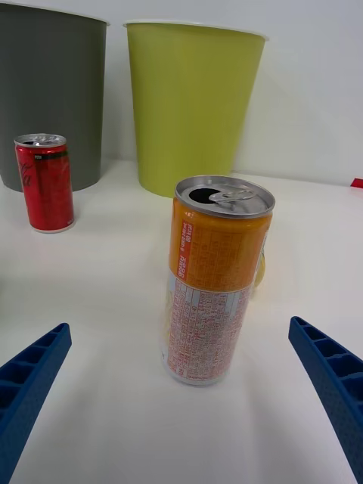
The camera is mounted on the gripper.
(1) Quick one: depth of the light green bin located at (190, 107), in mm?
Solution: 395 millimeters
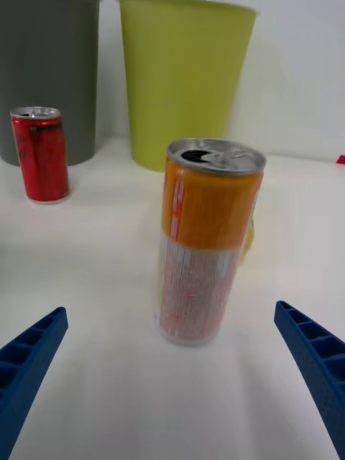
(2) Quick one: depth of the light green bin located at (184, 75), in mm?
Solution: 378 millimeters
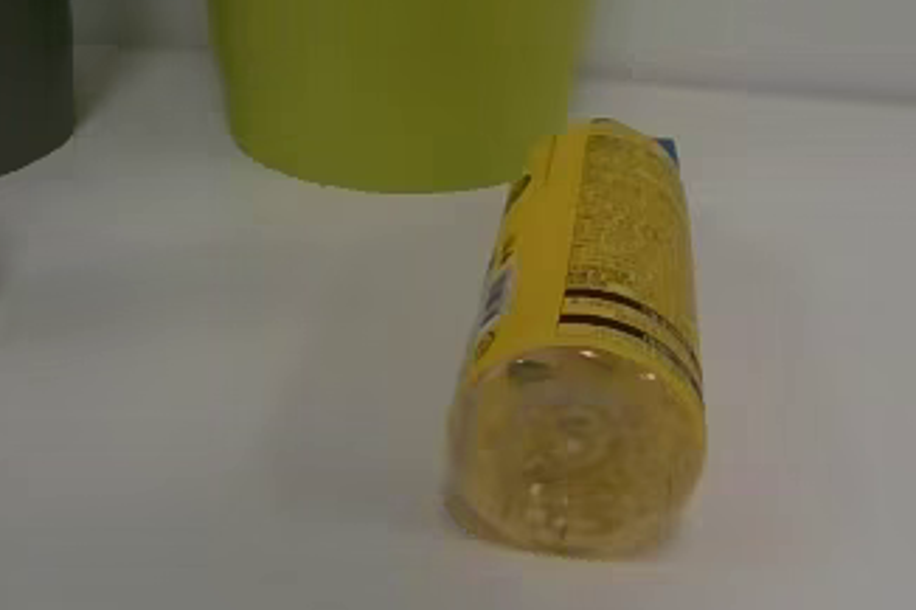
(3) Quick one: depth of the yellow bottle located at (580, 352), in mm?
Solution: 248 millimeters
